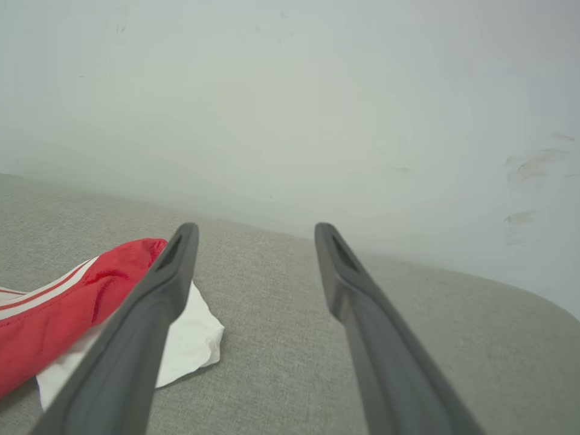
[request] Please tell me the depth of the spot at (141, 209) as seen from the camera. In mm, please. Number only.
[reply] 436
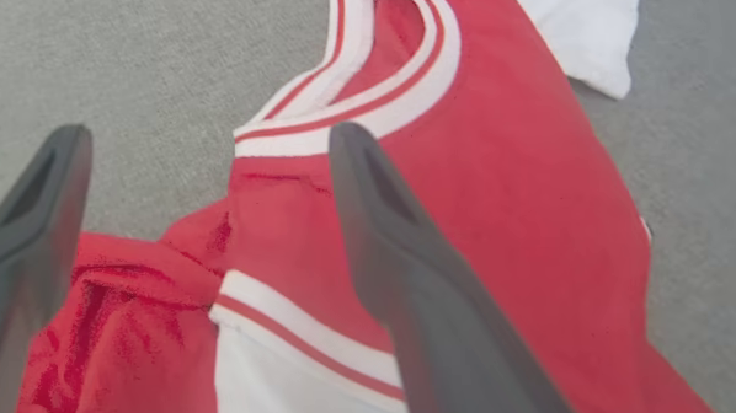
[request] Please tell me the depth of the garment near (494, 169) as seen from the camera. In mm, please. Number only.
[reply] 250
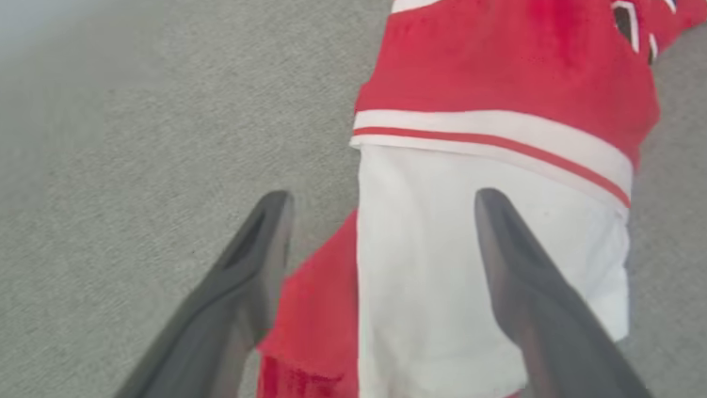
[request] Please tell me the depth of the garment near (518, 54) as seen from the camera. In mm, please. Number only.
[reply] 173
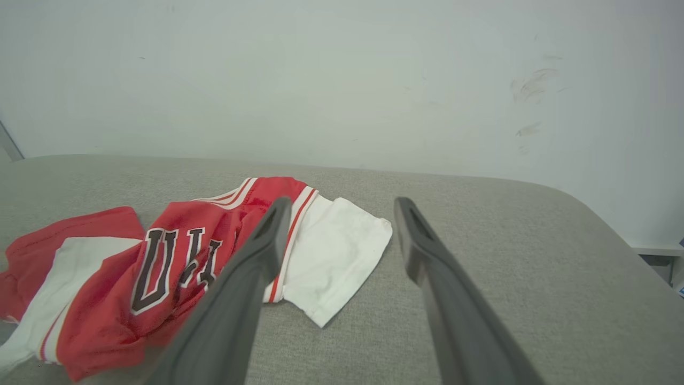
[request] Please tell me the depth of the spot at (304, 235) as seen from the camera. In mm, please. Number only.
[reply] 282
